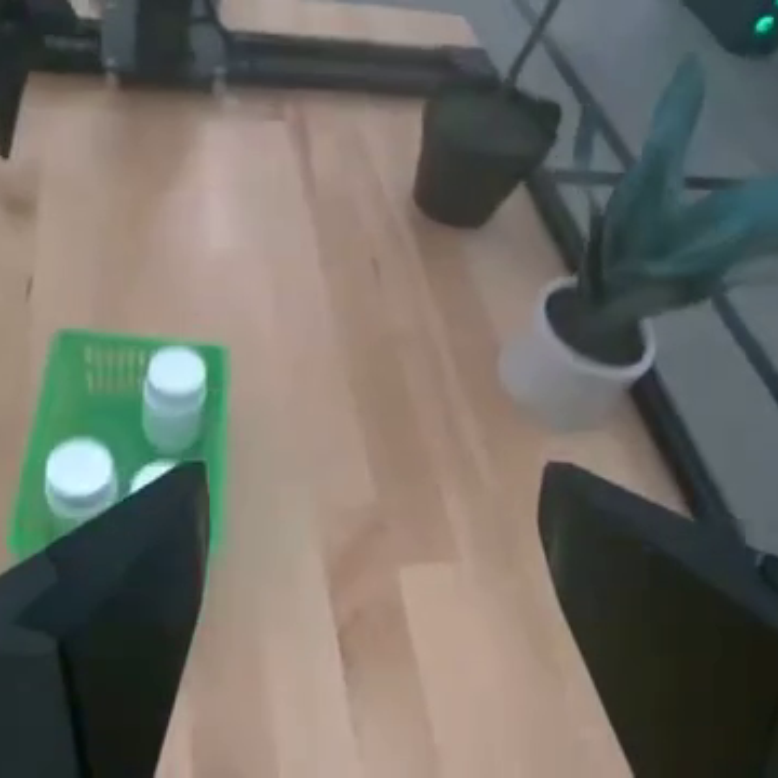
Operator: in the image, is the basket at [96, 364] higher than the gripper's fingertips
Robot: yes
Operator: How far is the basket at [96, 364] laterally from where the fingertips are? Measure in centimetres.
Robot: left by 14.6
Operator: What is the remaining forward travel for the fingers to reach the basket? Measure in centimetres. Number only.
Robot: 35.4
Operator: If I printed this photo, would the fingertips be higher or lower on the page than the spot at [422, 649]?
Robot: higher
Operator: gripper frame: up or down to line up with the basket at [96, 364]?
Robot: down
